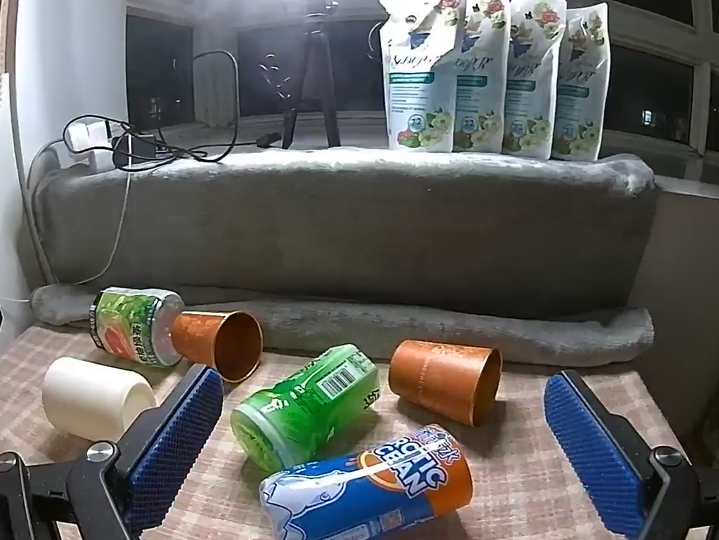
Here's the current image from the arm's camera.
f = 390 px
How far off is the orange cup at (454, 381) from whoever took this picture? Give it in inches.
11.7
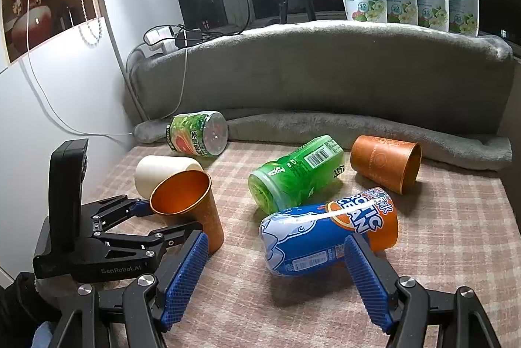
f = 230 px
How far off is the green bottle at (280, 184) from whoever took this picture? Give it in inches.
9.8
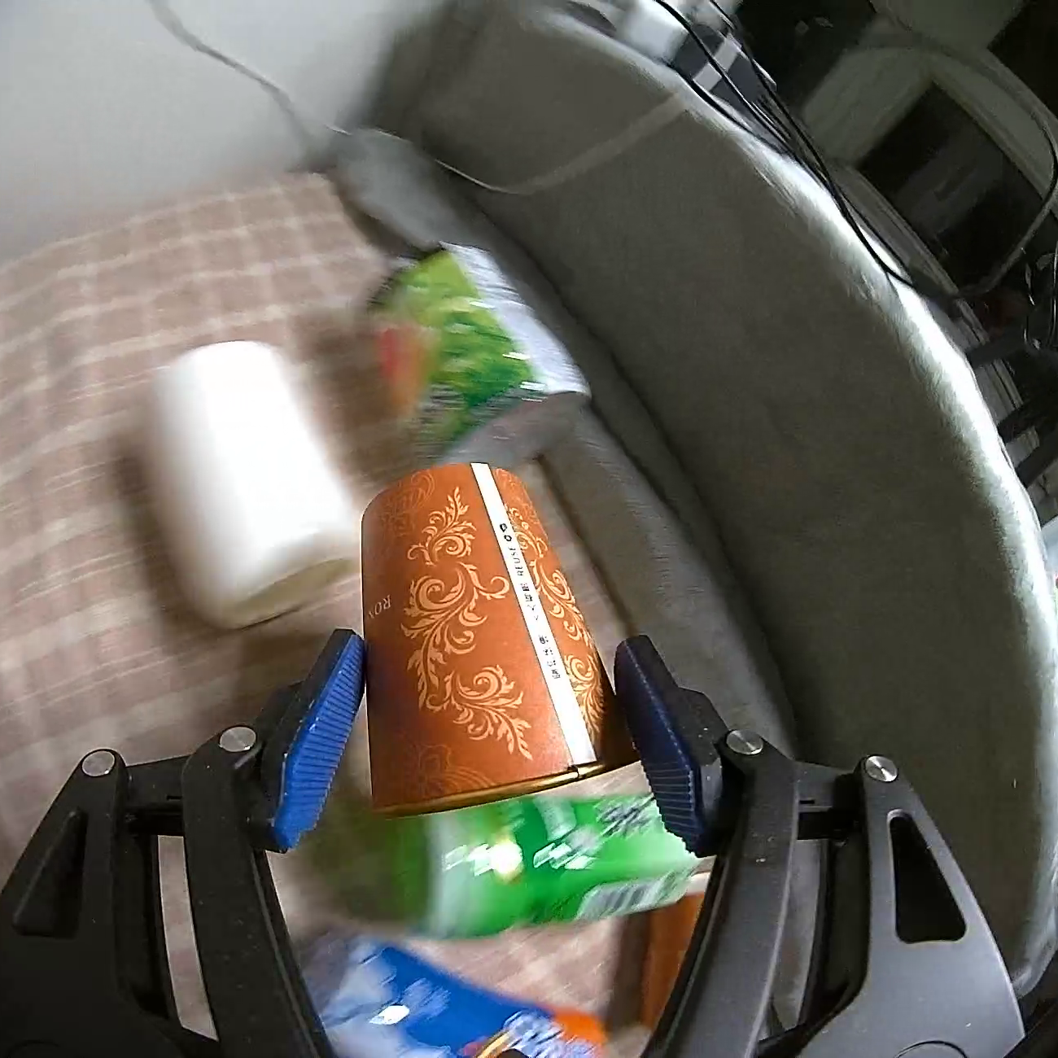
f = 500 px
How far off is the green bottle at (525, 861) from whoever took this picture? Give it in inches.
5.6
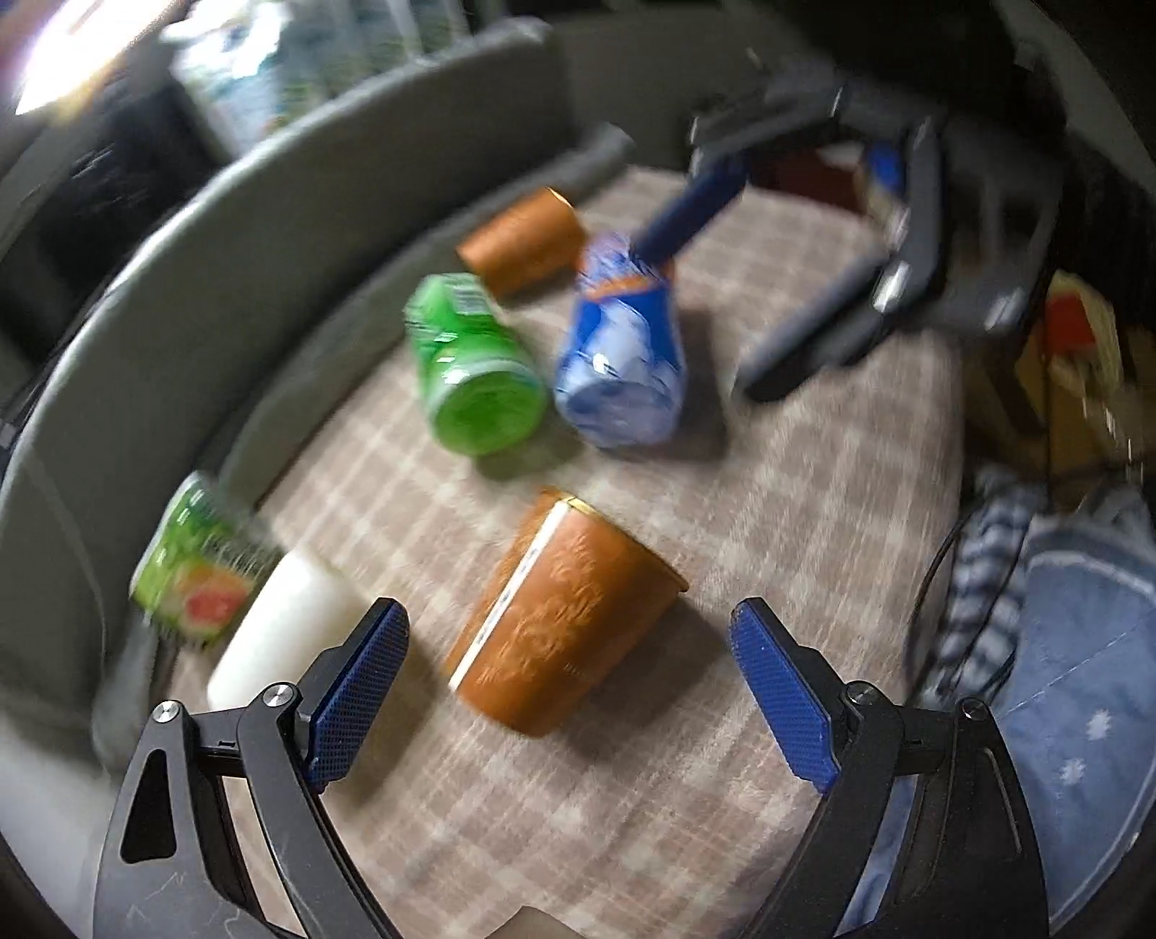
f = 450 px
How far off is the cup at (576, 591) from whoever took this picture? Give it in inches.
5.9
